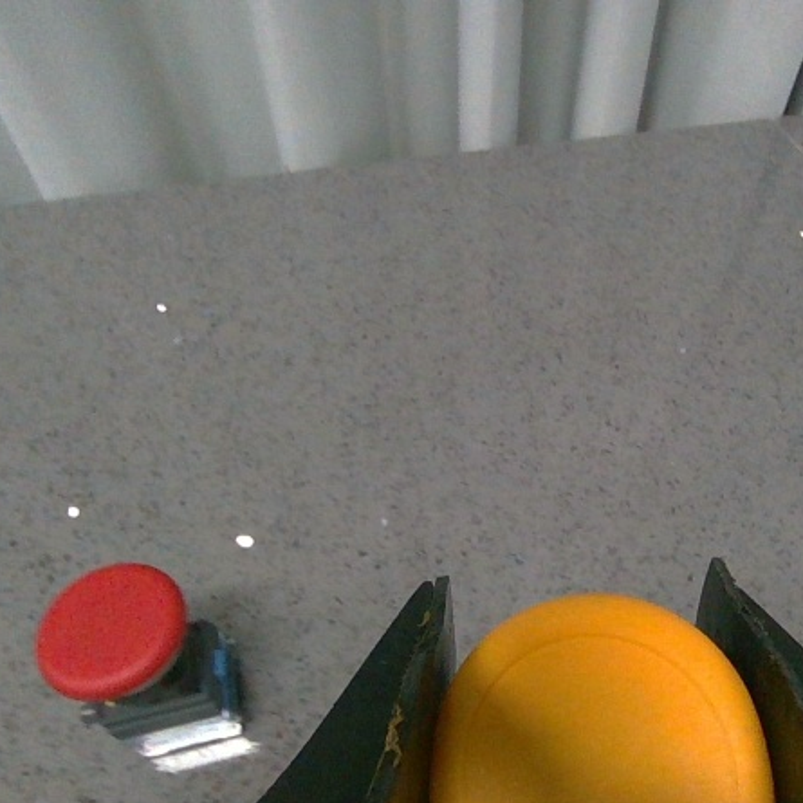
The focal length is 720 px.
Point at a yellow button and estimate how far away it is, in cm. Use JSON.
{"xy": [601, 740], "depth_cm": 7.5}
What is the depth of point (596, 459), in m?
0.317
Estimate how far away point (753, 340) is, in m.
0.367
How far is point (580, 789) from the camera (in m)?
0.073
